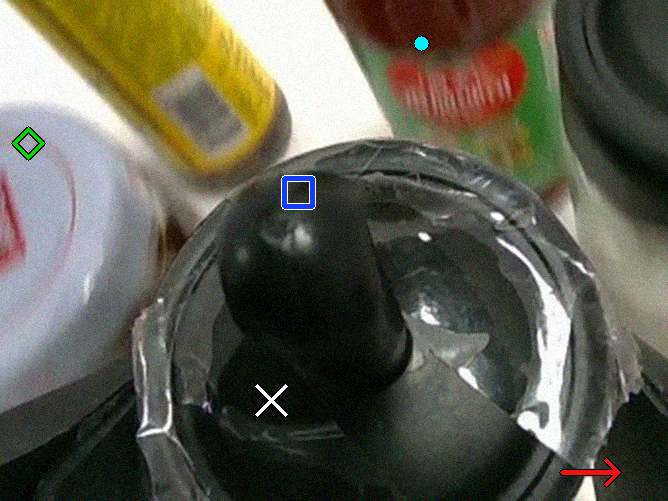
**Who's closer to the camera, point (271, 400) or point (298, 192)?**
point (298, 192)

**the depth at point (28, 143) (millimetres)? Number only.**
155

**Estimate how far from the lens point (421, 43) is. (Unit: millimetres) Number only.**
142

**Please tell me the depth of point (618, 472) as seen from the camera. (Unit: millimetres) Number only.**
117

